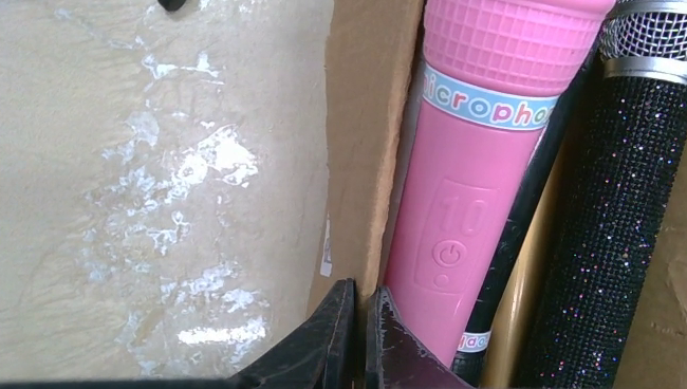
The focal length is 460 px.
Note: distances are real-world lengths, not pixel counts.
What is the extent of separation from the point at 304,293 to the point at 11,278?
0.165 meters

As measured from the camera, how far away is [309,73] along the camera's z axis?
281mm

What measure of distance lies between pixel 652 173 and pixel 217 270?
23.4 centimetres

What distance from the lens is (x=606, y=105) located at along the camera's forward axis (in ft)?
0.570

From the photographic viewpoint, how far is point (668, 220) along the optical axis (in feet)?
0.612

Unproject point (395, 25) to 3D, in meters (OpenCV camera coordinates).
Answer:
(0.015, -0.046, 0.126)

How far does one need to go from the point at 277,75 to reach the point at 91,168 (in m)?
0.118

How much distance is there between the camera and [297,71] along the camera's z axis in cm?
28.1

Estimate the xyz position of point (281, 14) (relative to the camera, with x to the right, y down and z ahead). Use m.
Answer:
(-0.036, -0.106, 0.278)

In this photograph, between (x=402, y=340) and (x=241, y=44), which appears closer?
(x=402, y=340)

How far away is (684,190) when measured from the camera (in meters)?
0.183

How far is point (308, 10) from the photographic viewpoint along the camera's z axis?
0.917 ft

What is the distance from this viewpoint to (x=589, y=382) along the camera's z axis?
0.171m

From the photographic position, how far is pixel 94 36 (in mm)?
270

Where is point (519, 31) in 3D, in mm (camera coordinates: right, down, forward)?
(39, -36, 99)

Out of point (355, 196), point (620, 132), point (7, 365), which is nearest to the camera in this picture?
point (355, 196)

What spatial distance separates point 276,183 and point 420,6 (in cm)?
18.1

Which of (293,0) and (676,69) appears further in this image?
(293,0)

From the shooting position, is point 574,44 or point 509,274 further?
point 509,274

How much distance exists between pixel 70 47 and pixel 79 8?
0.071ft

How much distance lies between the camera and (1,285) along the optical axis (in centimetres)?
27.2

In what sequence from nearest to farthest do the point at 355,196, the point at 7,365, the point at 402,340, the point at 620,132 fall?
1. the point at 402,340
2. the point at 355,196
3. the point at 620,132
4. the point at 7,365

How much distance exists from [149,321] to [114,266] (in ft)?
0.125
